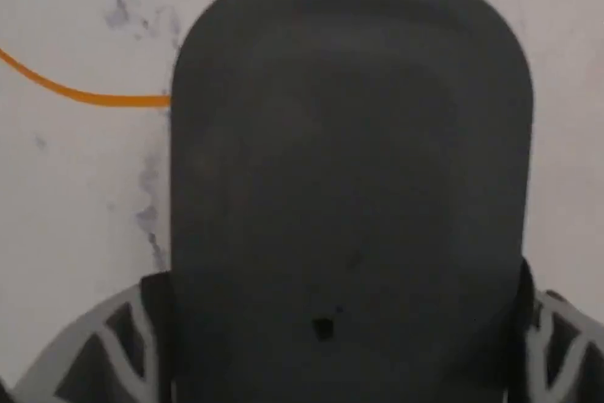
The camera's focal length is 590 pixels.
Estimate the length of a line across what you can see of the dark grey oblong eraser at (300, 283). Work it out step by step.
Actual size ≈ 5.9 cm
Edges: (172, 280), (516, 290)
Size in pixels = √((516 - 172)² + (290 - 280)²) = 344 px
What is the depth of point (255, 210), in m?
0.096
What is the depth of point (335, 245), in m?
0.096
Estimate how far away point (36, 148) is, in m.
0.124
